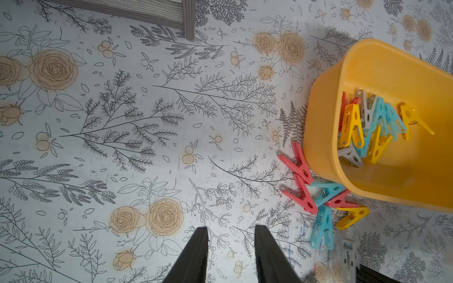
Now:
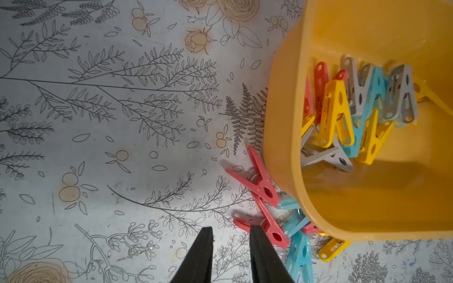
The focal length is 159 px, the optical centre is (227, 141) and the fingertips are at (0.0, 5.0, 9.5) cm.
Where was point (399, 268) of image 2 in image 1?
[396, 249]
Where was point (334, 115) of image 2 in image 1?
[351, 126]
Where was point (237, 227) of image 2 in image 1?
[282, 196]
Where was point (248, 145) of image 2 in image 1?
[292, 141]
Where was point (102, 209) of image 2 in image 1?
[204, 171]
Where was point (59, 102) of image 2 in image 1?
[188, 103]
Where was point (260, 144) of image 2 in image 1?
[300, 142]
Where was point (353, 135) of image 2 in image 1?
[363, 141]
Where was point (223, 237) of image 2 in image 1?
[273, 202]
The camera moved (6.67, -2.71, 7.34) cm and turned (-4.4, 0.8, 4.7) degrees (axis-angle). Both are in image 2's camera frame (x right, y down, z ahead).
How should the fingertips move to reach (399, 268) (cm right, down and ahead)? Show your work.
Match in image 1: (396, 249)
Lens distortion: small
Without the rotation = (396, 249) rotated by (4.4, -0.8, -4.7) degrees = (391, 218)
Disparity in y = 218 - 268 = -50 px
Pixels from centre = 218 - 141 = 77 px
Depth = (focal length × move down - pixels from centre × move ahead) / disparity = (159 × (-2.71) - 77 × 7.34) / (-50) = (-430.89 - 565.18) / (-50) = -996.07 / (-50) = 19.9 cm
Right of the camera ≈ 21.6 cm
Down from the camera ≈ 14.9 cm
Offset = (right, down, depth) - fingertips = (21.6, 14.9, 19.9) - (0.0, 5.0, 9.5) = (21.6, 9.9, 10.4) cm
Between the fingers? no
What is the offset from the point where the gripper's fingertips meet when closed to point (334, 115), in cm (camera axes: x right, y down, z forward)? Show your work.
Match in image 1: (351, 126)
Lens distortion: small
Without the rotation = (351, 126) rotated by (4.4, -0.8, -4.7) degrees = (347, 104)
Disparity in x = 347 - 334 = 13 px
Pixels from centre = 347 - 227 = 120 px
Depth = (focal length × move right - pixels from centre × move ahead) / disparity = (159 × 6.67 - 120 × 7.34) / 13 = (1060.53 - 880.8) / 13 = 179.73 / 13 = 13.8 cm
Right of the camera ≈ 9.2 cm
Down from the camera ≈ -2.1 cm
Offset = (right, down, depth) - fingertips = (9.2, -2.1, 13.8) - (0.0, 5.0, 9.5) = (9.2, -7.1, 4.3) cm
Between the fingers? no
